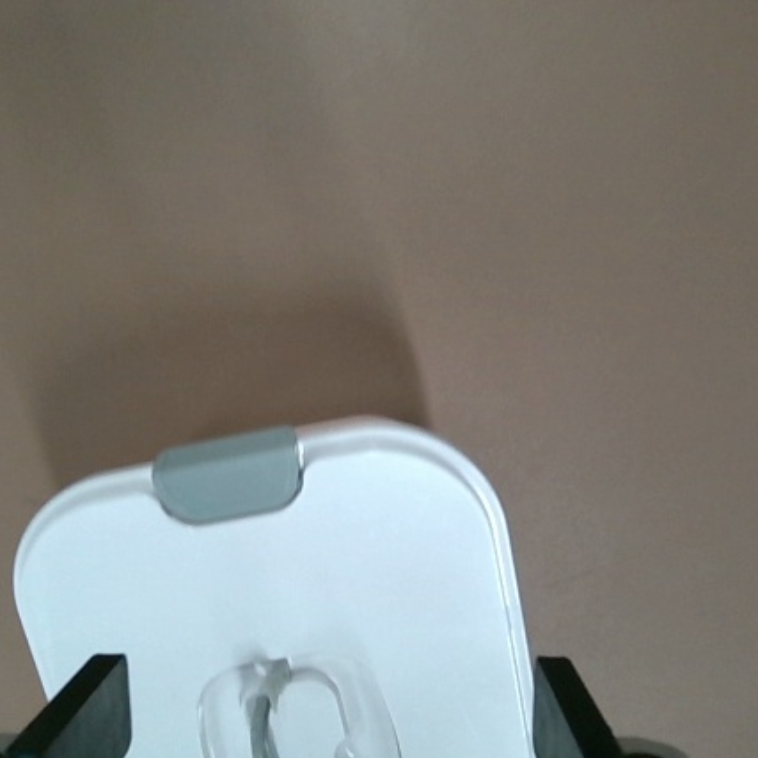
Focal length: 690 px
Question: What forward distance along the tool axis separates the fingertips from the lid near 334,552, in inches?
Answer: about 5.9 inches

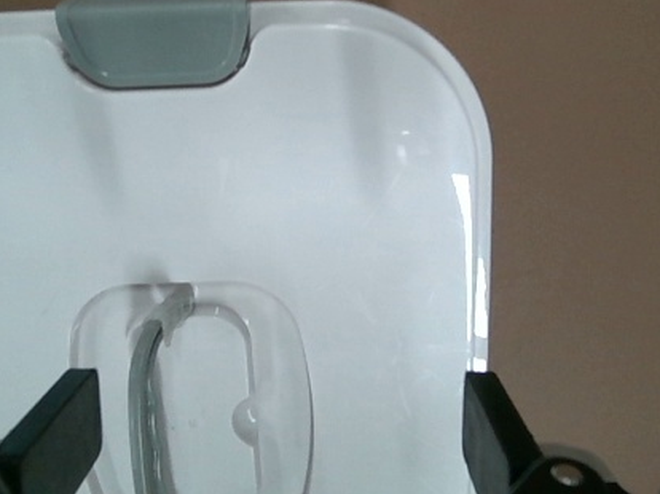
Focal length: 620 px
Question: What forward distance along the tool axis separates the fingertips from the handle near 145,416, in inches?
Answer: about 2.8 inches

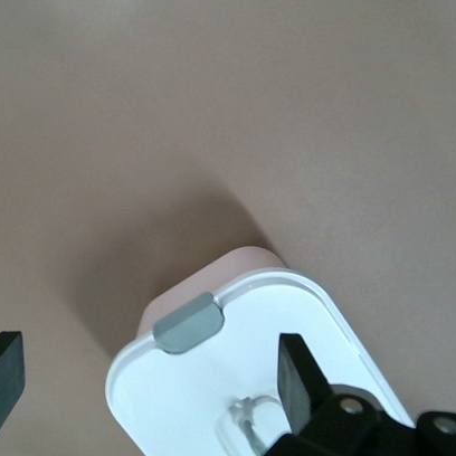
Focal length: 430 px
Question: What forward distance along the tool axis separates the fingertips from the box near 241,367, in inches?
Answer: about 9.0 inches

